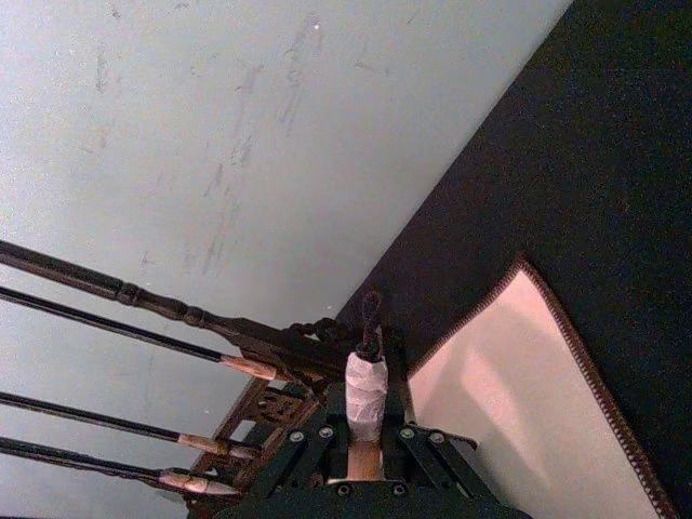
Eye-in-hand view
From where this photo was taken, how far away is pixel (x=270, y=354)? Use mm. 280 mm, roughly.
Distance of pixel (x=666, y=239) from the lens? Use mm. It's roughly 183 mm from the lens.
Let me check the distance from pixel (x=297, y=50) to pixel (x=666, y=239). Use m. I'd say 0.268 m.
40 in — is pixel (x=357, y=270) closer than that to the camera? Yep
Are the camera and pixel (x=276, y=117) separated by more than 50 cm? Nope
